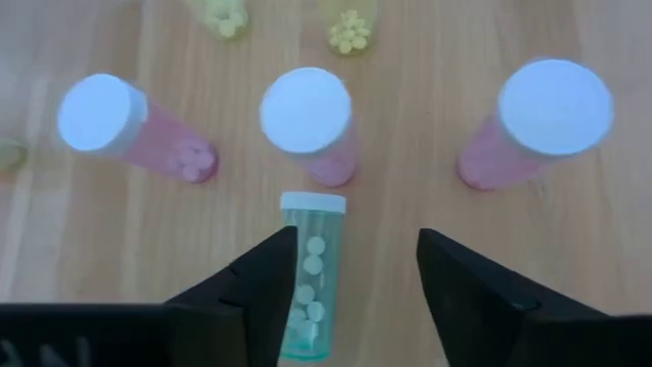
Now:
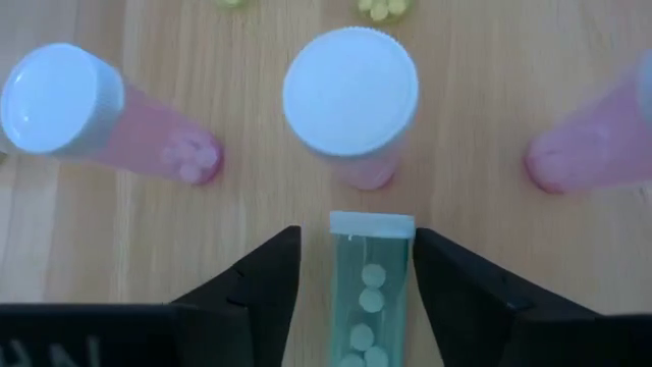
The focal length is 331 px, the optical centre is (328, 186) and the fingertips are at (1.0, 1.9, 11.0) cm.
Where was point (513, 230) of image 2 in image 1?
[446, 218]
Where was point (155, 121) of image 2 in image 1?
[167, 131]
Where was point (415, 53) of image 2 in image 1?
[374, 78]
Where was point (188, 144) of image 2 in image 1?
[190, 149]
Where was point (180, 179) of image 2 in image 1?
[183, 179]
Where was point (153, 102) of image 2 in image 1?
[167, 116]
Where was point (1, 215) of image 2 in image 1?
[20, 212]
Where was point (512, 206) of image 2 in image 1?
[446, 199]
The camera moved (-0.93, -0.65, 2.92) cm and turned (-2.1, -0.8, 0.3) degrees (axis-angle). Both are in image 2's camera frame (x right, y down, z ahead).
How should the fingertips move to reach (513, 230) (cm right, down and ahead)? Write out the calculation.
Same point in image 1: (446, 218)
Lens distortion: small
Without the rotation = (446, 218) rotated by (2.1, 0.8, -0.3) degrees = (451, 205)
Shift in x = 451 − 513 = -62 px
Pixels from centre = 451 − 328 = 123 px
Depth = (focal length × move right − pixels from centre × move ahead) ÷ shift = (331 × (-0.93) − 123 × 2.92) ÷ (-62) = (-307.83 − 359.16) ÷ (-62) = -666.99 ÷ (-62) = 10.8 cm
Right of the camera = (x − centre x) × depth ÷ focal length = (513 − 328) × 10.8 ÷ 331 = 6.0 cm
Down from the camera = (y − centre y) × depth ÷ focal length = (230 − 186) × 10.8 ÷ 331 = 1.4 cm
Offset = (right, down, depth) − fingertips = (6.0, 1.4, 10.8) − (1.0, 1.9, 11.0) = (5.0, -0.5, -0.2) cm
Between the fingers? no
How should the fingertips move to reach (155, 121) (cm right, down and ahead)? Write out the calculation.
Same point in image 1: (167, 131)
Lens distortion: small
Without the rotation = (167, 131) rotated by (2.1, 0.8, -0.3) degrees = (171, 120)
Shift in x = 171 − 155 = 16 px
Pixels from centre = 171 − 328 = -157 px
Depth = (focal length × move right − pixels from centre × move ahead) ÷ shift = (331 × (-0.93) − (-157) × 2.92) ÷ 16 = (-307.83 − (-458.44)) ÷ 16 = 150.61 ÷ 16 = 9.4 cm
Right of the camera = (x − centre x) × depth ÷ focal length = (155 − 328) × 9.4 ÷ 331 = -4.9 cm
Down from the camera = (y − centre y) × depth ÷ focal length = (121 − 186) × 9.4 ÷ 331 = -1.8 cm
Offset = (right, down, depth) − fingertips = (-4.9, -1.8, 9.4) − (1.0, 1.9, 11.0) = (-5.9, -3.7, -1.6) cm
Between the fingers? no
